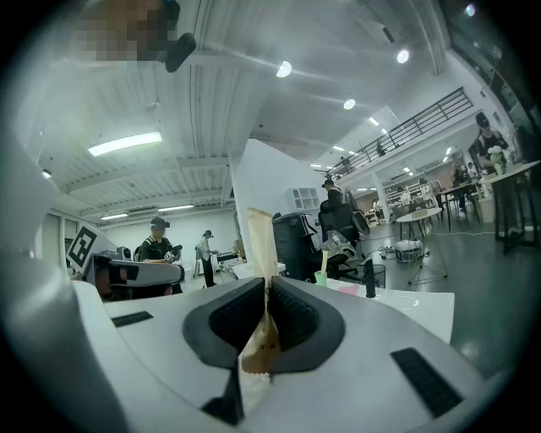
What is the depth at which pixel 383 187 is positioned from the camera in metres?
4.736

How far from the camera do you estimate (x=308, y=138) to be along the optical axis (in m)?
6.928

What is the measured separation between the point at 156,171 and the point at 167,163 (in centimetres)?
28.0

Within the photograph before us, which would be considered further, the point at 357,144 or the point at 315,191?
the point at 357,144

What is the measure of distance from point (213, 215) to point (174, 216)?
5.599ft

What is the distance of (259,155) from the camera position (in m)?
3.682

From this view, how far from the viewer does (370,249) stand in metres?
2.457

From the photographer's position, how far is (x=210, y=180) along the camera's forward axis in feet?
12.034

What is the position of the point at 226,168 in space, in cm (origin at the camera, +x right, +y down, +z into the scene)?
(-118.0, -128.7, 326.2)

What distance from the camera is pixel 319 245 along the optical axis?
72.54 inches

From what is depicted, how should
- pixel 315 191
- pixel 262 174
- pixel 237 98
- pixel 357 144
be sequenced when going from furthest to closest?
pixel 357 144 > pixel 315 191 > pixel 262 174 > pixel 237 98

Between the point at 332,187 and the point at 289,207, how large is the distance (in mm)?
1438

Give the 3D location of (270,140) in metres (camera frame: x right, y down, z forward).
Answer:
(0.029, -4.314, 6.712)

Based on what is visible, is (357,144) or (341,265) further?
(357,144)

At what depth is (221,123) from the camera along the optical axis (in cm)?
178.5

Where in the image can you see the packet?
(262, 246)

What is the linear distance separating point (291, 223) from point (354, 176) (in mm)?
5965

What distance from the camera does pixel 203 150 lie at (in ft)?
7.487
